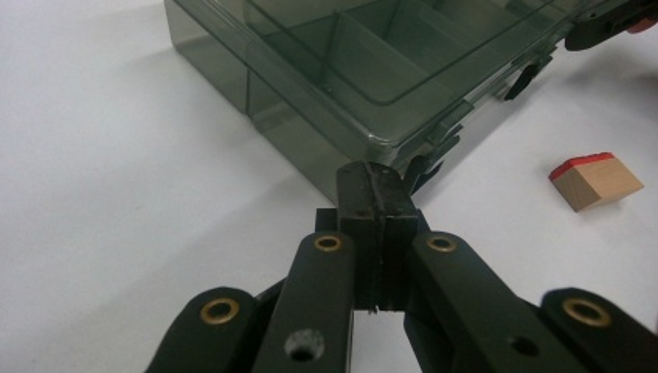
Taking depth into account, the spot at pixel 523,59 and the spot at pixel 492,303 are 157 mm apart.
Between the spot at pixel 95,58 and the spot at pixel 492,303, the one more in the foreground is the spot at pixel 492,303.
The distance between the camera and the spot at pixel 615,104 comes out to 242 mm.
The spot at pixel 574,128 is at a depth of 214 mm.
Measured from the camera, the spot at pixel 523,59 is 168 mm away.
